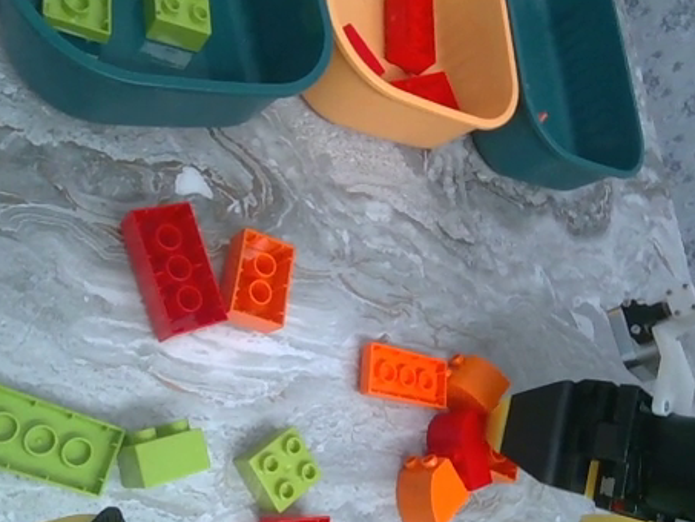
Operator: Seen from the camera, in which direction would pushing the untouched red lego near (164, 244) sideways never bring it nearer to the lime green brick near (14, 432): right or left?
Robot: right
Operator: Counting pixel rows from the top of the image, which of the lime green brick near (14, 432) or the untouched red lego near (164, 244) has the lower row index?
Robot: the untouched red lego
Operator: Counting pixel rows from the top of the image, which of the untouched red lego near (164, 244) or the lime green brick near (14, 432) has the lower row index?
Robot: the untouched red lego
